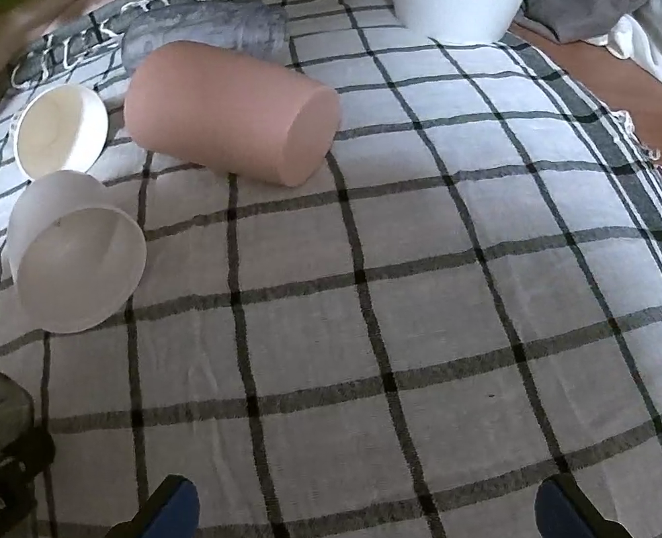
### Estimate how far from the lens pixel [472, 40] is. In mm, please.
320 millimetres

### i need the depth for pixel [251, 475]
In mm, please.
147 millimetres

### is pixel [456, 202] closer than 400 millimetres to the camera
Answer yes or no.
yes

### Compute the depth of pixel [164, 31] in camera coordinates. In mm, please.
263 millimetres

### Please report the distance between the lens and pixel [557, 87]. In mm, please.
277 millimetres

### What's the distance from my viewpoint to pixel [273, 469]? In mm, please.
147 millimetres

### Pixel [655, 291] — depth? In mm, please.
178 millimetres

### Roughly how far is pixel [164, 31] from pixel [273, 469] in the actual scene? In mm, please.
309 millimetres

